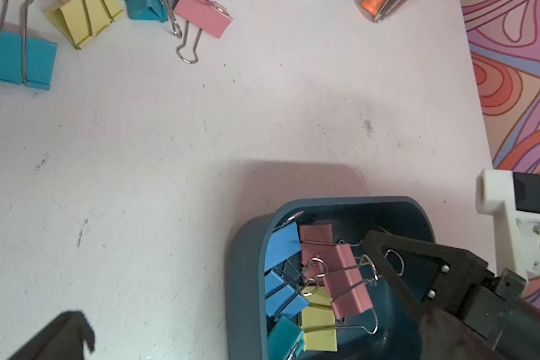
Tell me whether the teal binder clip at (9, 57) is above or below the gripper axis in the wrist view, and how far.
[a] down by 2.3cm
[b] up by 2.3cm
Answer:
b
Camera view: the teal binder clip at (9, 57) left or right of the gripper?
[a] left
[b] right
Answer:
a
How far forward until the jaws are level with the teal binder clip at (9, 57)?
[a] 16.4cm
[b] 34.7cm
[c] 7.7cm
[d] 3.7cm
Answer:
a
